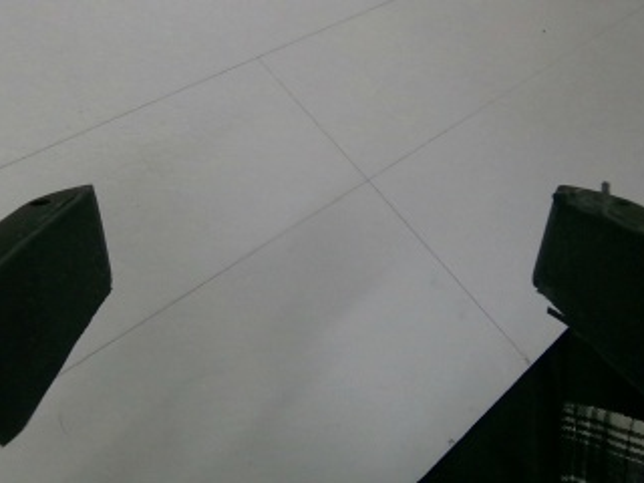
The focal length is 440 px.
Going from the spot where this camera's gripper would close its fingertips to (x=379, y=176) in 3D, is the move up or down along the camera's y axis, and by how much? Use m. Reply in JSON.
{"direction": "up", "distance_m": 0.027}

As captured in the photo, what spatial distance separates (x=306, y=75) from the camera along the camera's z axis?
235 mm

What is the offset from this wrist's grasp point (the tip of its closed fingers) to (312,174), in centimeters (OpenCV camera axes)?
(-0.2, -2.8, 10.2)

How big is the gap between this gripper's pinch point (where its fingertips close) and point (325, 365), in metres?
0.084

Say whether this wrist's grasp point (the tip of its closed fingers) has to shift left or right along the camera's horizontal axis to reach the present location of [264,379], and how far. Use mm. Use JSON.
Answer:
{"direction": "left", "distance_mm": 20}

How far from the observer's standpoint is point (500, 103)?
0.836ft

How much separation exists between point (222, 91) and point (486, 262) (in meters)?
0.154

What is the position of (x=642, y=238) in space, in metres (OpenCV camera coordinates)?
(0.050, 0.000, 0.071)

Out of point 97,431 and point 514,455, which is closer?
point 97,431

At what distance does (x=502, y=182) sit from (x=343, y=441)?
5.96 inches

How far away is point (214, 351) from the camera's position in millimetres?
166

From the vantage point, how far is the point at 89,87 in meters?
0.205

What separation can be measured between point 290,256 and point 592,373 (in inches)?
5.48

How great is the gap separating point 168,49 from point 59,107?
0.063 m

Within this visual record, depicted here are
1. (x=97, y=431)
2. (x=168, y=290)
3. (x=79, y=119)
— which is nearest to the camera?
(x=97, y=431)

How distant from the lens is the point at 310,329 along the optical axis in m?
0.178

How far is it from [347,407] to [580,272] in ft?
0.358

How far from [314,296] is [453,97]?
0.145 m

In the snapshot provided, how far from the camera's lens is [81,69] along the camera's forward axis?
209 millimetres

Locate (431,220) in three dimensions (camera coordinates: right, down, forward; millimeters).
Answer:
(52, -10, 212)

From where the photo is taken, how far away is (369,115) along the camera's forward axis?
23.2 cm

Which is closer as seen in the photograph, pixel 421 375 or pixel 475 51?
pixel 421 375

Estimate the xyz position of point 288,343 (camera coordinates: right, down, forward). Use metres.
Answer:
(-0.013, 0.040, 0.173)

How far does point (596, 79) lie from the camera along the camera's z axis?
0.922ft

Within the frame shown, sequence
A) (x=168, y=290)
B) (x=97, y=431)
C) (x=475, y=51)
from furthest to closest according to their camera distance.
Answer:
(x=475, y=51) > (x=168, y=290) > (x=97, y=431)

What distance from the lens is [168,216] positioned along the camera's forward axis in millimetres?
185
